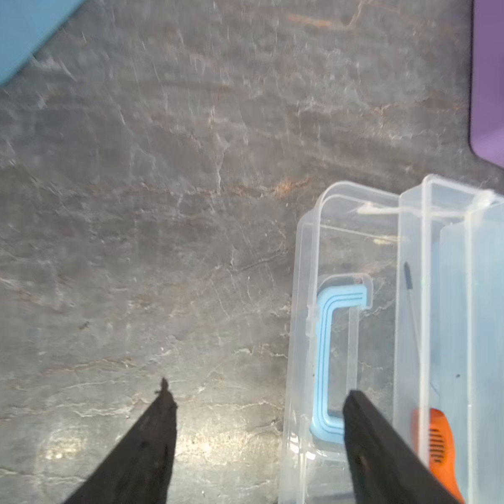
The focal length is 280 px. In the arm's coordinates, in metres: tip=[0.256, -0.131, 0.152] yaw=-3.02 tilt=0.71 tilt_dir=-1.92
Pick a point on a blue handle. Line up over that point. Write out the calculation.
Blue handle: at (342, 296)
Going straight down, the gripper lands at: (190, 343)
Gap right in the image: about 0.143 m
Gap up in the image: about 0.033 m
Image right, in the arm's axes = (cos(yaw), sin(yaw)) = (cos(-3.02), sin(-3.02)) = (-0.993, -0.121)
Image up, in the arm's axes = (-sin(yaw), cos(yaw)) = (0.121, -0.993)
Move = gap right * image right + gap up * image up = 0.143 * (-0.993, -0.121) + 0.033 * (0.121, -0.993) = (-0.138, -0.050) m
Goal = tip + move = (0.256, -0.131) + (-0.138, -0.050) = (0.118, -0.181) m
Length of the move = sqrt((-0.138)^2 + (-0.050)^2) = 0.147 m
Lined up before the move (within 0.02 m)? 0.147 >= 0.02, so no
